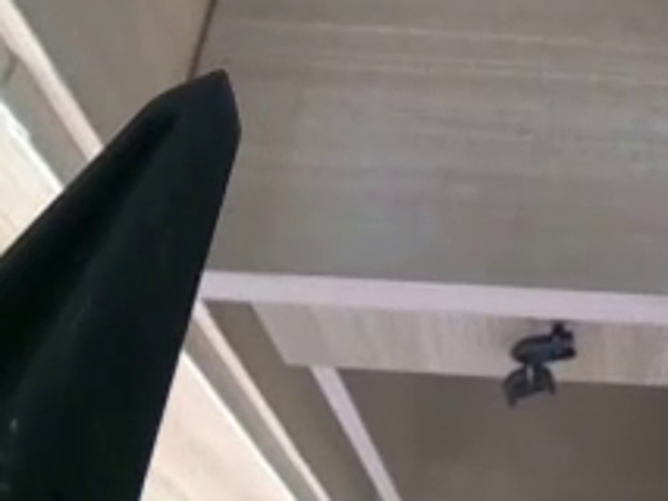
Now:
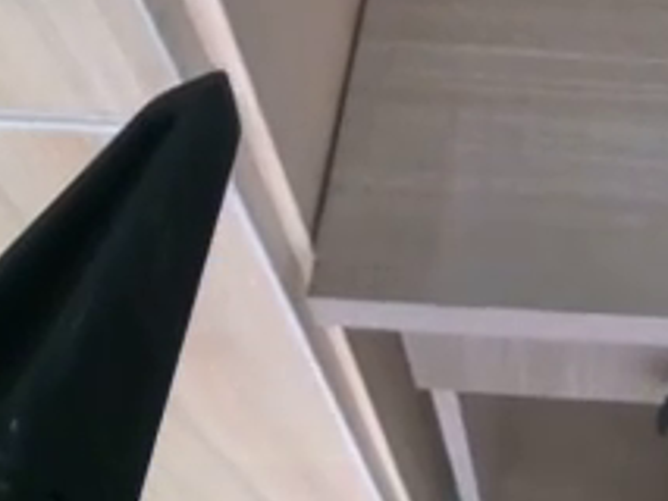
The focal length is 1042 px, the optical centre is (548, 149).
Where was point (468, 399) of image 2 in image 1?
[349, 376]
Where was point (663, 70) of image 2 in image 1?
[509, 46]
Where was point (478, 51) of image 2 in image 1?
[328, 28]
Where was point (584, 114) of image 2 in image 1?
[427, 89]
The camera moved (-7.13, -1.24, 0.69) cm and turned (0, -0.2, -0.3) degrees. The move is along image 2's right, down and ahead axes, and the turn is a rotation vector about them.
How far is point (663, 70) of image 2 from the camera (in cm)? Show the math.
Match in image 1: (509, 46)
Lens distortion: small
Without the rotation = (509, 46) rotated by (0, 0.2, 0.3) degrees = (513, 46)
Disparity in x = 513 − 663 = -150 px
Pixels from centre = 513 − 548 = -35 px
Depth = (focal length × move right − pixels from centre × move ahead) ÷ disparity = (1042 × (-7.13) − (-35) × 0.69) ÷ (-150) = (-7429.46 − (-24.15)) ÷ (-150) = -7405.31 ÷ (-150) = 49.4 cm
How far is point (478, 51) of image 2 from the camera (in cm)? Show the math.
Match in image 1: (328, 28)
Lens distortion: small
Without the rotation = (328, 28) rotated by (0, 0.2, 0.3) degrees = (332, 27)
Disparity in x = 332 − 478 = -146 px
Pixels from centre = 332 − 548 = -216 px
Depth = (focal length × move right − pixels from centre × move ahead) ÷ disparity = (1042 × (-7.13) − (-216) × 0.69) ÷ (-146) = (-7429.46 − (-149.04)) ÷ (-146) = -7280.42 ÷ (-146) = 49.9 cm
